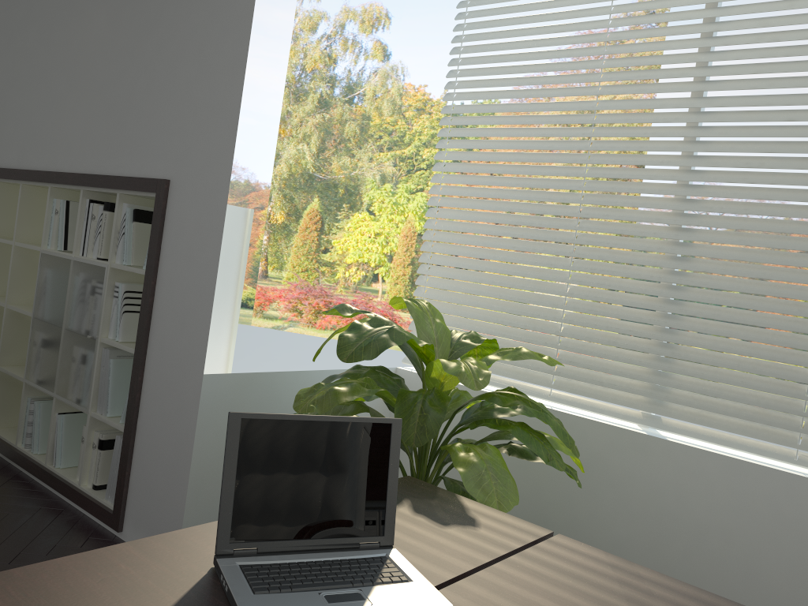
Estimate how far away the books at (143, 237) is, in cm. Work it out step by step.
Edge pixels: (142, 209), (136, 266)
True span: about 26.3 cm
Apparent span = sqrt((142 - 136)^2 + (266 - 209)^2) = 57 px
Focal length: about 700 px
Distance = focal length * true span / apparent span = 700 * 26.3 / 57 = 323.0 cm
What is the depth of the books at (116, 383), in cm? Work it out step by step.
Edge pixels: (119, 351), (112, 417)
True span: about 31.0 cm
Apparent span = sqrt((119 - 112)^2 + (417 - 351)^2) = 66 px
Distance = focal length * true span / apparent span = 700 * 31.0 / 66 = 328.8 cm
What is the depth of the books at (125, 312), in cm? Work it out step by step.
Edge pixels: (128, 283), (122, 342)
True span: about 27.5 cm
Apparent span = sqrt((128 - 122)^2 + (342 - 283)^2) = 59 px
Distance = focal length * true span / apparent span = 700 * 27.5 / 59 = 326.3 cm
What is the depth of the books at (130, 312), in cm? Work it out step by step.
Edge pixels: (128, 283), (128, 342)
True span: about 27.1 cm
Apparent span = 342 - 283 = 59 px
Distance = focal length * true span / apparent span = 700 * 27.1 / 59 = 321.5 cm
